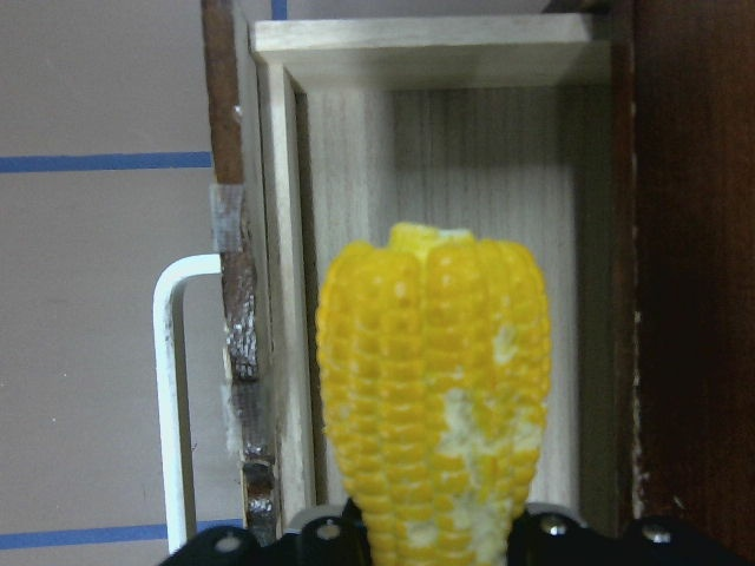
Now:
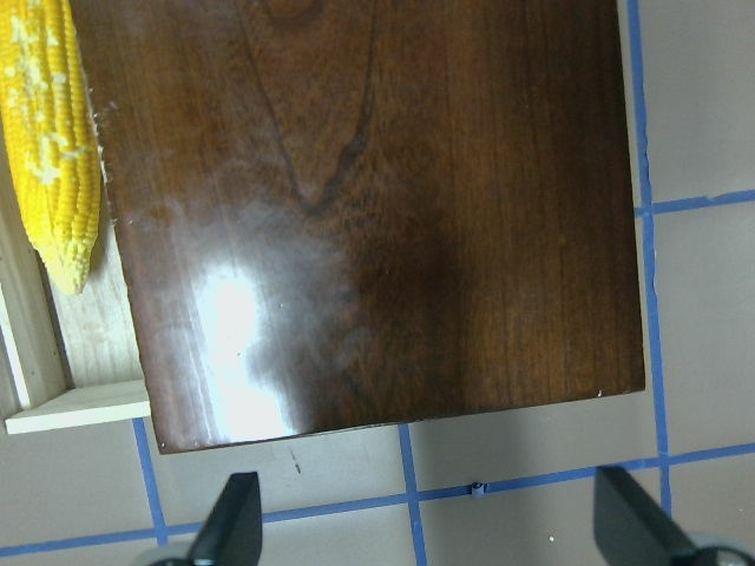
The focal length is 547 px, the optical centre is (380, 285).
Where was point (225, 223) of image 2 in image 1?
out of view
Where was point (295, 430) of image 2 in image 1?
out of view
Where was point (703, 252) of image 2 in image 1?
out of view
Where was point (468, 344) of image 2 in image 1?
out of view
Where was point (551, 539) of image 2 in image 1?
out of view
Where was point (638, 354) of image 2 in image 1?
out of view
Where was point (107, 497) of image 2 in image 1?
out of view
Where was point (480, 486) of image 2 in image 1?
out of view
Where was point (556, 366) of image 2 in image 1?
out of view
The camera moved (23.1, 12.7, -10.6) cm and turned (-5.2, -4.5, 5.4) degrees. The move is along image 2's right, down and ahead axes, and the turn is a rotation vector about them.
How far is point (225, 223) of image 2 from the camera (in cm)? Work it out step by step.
Same point in image 1: out of view, so can't triangulate
Depth ≈ 27.1 cm
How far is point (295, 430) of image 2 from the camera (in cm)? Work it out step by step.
Same point in image 1: out of view, so can't triangulate
Depth ≈ 28.6 cm
